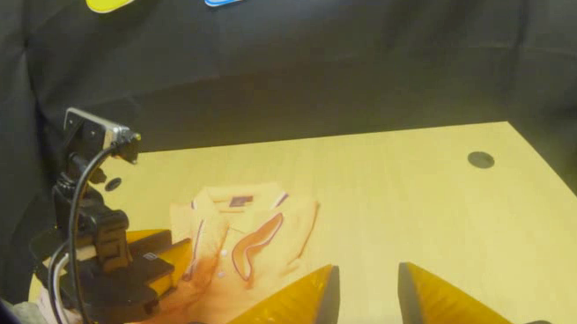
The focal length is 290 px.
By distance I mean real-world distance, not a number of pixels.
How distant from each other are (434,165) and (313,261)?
29.9 cm

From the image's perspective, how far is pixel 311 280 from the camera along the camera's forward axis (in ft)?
0.440

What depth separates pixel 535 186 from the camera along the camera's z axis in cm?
34.6

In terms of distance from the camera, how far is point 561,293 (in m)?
0.185

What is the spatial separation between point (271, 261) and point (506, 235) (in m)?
0.331

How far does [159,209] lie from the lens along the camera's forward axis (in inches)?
20.52

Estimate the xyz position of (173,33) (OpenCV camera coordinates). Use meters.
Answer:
(-0.292, -0.322, 0.560)

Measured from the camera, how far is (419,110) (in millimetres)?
562

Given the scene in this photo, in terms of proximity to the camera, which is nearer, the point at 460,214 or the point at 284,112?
the point at 460,214

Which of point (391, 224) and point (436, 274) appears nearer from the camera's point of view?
point (436, 274)

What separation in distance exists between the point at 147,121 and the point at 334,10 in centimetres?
56.2

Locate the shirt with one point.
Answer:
(234,236)

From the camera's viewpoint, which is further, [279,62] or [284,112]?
[284,112]

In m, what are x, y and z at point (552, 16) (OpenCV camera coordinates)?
(0.527, -0.357, 0.317)

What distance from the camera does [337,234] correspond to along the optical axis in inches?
15.41

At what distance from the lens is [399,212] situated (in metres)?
0.397

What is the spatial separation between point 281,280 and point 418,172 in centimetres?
31.6

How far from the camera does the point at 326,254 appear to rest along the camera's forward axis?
0.365 metres
